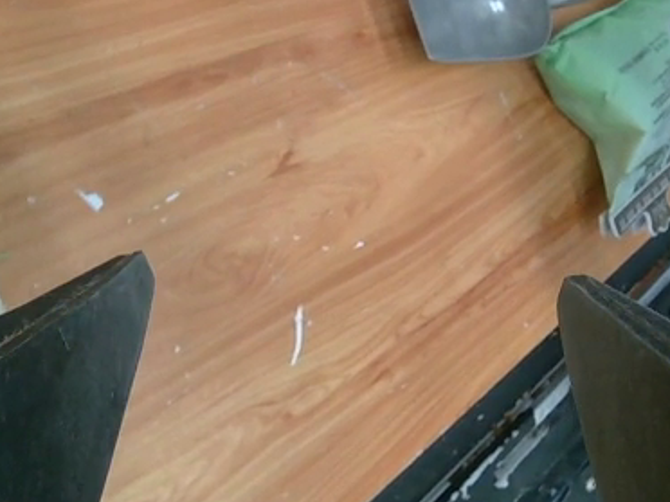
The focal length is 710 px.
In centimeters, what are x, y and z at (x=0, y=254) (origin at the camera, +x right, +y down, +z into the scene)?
(-15.1, 0.1, 32.3)

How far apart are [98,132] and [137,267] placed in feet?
0.76

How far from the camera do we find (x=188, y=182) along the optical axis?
38.0cm

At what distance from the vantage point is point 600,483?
0.401 ft

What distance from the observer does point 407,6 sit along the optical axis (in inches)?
19.39

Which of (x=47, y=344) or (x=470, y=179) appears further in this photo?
(x=470, y=179)

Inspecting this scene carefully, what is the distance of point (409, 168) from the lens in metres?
0.48

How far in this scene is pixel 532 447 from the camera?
52.2 cm

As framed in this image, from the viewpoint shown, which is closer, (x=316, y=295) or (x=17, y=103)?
(x=17, y=103)

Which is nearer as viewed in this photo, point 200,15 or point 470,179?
point 200,15

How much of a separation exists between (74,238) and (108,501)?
0.409 ft

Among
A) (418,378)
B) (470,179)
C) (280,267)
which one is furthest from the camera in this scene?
(470,179)

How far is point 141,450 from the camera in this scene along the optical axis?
35.3 centimetres

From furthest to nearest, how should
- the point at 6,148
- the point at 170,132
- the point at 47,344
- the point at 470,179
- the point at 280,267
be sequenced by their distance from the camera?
1. the point at 470,179
2. the point at 280,267
3. the point at 170,132
4. the point at 6,148
5. the point at 47,344

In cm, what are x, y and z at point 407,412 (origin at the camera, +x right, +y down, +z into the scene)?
(4.6, 10.2, 45.4)

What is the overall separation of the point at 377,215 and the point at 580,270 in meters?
0.22

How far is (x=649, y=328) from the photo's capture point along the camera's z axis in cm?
10.6

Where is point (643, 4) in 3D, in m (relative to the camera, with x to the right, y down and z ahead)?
(0.280, -0.223, 0.609)

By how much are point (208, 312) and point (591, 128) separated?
0.37 m

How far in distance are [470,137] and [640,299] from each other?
250 millimetres

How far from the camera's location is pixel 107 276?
5.11 inches

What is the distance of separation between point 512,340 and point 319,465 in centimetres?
18.5

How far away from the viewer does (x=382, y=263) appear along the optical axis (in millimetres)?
454
